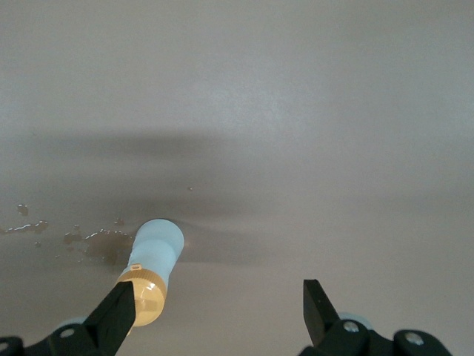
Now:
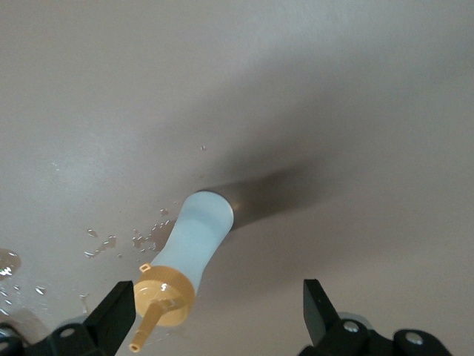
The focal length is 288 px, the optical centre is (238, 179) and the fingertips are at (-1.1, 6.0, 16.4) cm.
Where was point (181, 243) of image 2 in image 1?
[159, 257]
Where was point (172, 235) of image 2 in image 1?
[146, 247]
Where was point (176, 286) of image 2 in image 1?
[161, 291]
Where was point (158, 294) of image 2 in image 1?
[144, 293]
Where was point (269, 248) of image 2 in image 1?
[194, 288]
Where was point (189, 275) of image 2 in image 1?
[166, 286]
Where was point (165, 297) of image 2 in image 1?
[150, 297]
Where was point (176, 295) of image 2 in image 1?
[160, 299]
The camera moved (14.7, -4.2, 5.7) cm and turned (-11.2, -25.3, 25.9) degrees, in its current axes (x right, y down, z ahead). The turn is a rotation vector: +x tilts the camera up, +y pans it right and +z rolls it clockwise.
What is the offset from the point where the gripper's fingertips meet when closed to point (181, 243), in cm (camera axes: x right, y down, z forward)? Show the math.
Same point in image 1: (159, 257)
Lens distortion: small
With the camera's turn undone = (159, 257) rotated by (11.2, 25.3, -25.9) degrees = (313, 197)
Disparity in x = 313 - 181 = 132 px
Pixels from centre = 313 - 238 = 75 px
Depth = (focal length * move right - pixels from centre * move ahead) / disparity = (288 * 14.7 - 75 * 5.7) / 132 = (4233.6 - 427.5) / 132 = 3806.1 / 132 = 28.8 cm
Right of the camera = (x - centre x) * depth / focal length = (181 - 238) * 28.8 / 288 = -5.7 cm
Down from the camera = (y - centre y) * depth / focal length = (243 - 179) * 28.8 / 288 = 6.4 cm
From the fingertips = (right, down, depth) - fingertips = (-5.7, 6.4, 28.8) - (-1.1, 6.0, 16.4) = (-4.6, 0.4, 12.4) cm
If I closed now, would that point be between the fingertips? no
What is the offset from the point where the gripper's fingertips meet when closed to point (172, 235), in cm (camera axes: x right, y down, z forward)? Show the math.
Same point in image 1: (146, 247)
Lens distortion: small
With the camera's turn undone = (146, 247) rotated by (11.2, 25.3, -25.9) degrees = (298, 193)
Disparity in x = 298 - 172 = 126 px
Pixels from centre = 298 - 238 = 60 px
Depth = (focal length * move right - pixels from centre * move ahead) / disparity = (288 * 14.7 - 60 * 5.7) / 126 = (4233.6 - 342) / 126 = 3891.6 / 126 = 30.9 cm
Right of the camera = (x - centre x) * depth / focal length = (172 - 238) * 30.9 / 288 = -7.1 cm
Down from the camera = (y - centre y) * depth / focal length = (235 - 179) * 30.9 / 288 = 6.0 cm
From the fingertips = (right, down, depth) - fingertips = (-7.1, 6.0, 30.9) - (-1.1, 6.0, 16.4) = (-6.0, 0.0, 14.5) cm
If I closed now, would that point be between the fingertips? no
